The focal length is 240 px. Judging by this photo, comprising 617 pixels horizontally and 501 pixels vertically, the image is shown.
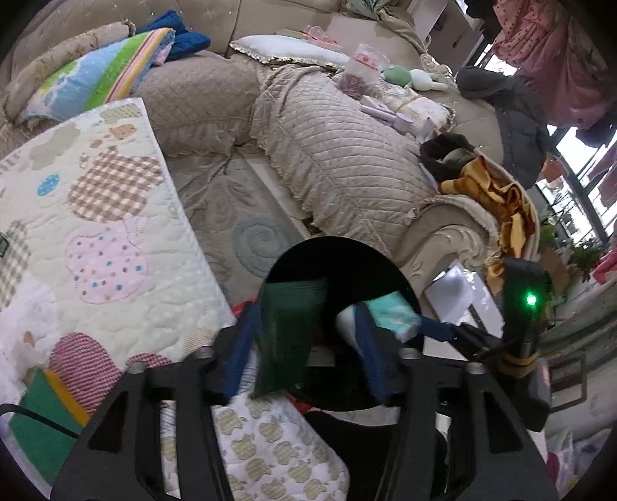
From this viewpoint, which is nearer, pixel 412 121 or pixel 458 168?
pixel 458 168

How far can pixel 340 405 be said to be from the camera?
0.604 ft

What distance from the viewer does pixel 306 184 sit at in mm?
835

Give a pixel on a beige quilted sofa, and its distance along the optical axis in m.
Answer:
[339, 154], 0.683 m

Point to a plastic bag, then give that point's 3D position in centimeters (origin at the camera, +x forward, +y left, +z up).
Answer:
(361,71), at (79.9, -24.3, 78.8)

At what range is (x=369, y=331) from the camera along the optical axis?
0.305 feet

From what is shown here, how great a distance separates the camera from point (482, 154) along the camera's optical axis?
48.8 cm

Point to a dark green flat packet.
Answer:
(287,335)

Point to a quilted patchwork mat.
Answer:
[96, 231]

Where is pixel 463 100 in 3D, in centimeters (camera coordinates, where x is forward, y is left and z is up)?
(80.9, -79.3, 76.3)

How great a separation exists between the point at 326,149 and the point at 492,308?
1.257 metres

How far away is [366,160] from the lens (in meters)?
0.639

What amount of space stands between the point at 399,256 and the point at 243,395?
60.8cm

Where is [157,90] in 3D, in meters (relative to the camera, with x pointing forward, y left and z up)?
(0.591, 0.539, 0.591)

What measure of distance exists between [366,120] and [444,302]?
0.695 m

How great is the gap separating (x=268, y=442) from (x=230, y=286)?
60.4 centimetres

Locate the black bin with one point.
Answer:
[336, 254]

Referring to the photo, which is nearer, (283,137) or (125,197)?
(125,197)

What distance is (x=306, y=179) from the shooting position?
0.834 metres

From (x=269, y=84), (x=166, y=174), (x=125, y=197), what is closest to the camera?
(x=125, y=197)

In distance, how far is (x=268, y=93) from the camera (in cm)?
85.0

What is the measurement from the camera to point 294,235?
88.8cm
